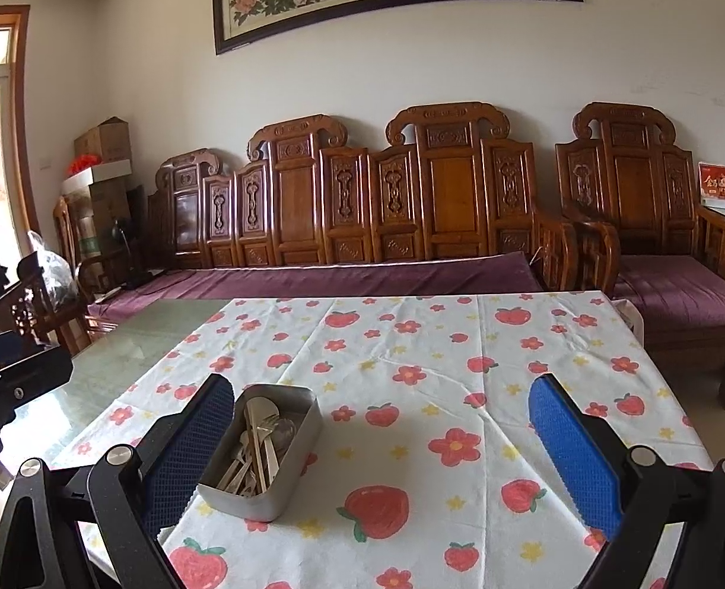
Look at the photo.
> From where this photo was taken, how far away is the spot at pixel (539, 231)? Use cm. Tell me briefly.
Looks like 125.3 cm.
> From where this photo was taken, how far away is the spot at pixel (353, 219)? Use cm. Tell me briefly.
Looks like 156.1 cm.
> From where this photo was taken, how far away is the spot at pixel (574, 85)? Use cm. Tell me briefly.
Looks like 116.0 cm.
> From where this photo was taken, how far away is the spot at pixel (328, 470)? Use cm. Tell me briefly.
Looks like 43.6 cm.
> From where this photo was taken, how far away is the spot at pixel (260, 503)? Use cm. Tell me briefly.
Looks like 34.6 cm.
> From where this photo was taken, how far away is the spot at pixel (91, 417)? Use cm. Tell me briefly.
Looks like 55.3 cm.
> So is the spot at pixel (306, 161) further from the camera than 91 cm, would you say? Write 1 for yes and 0 for no.
1
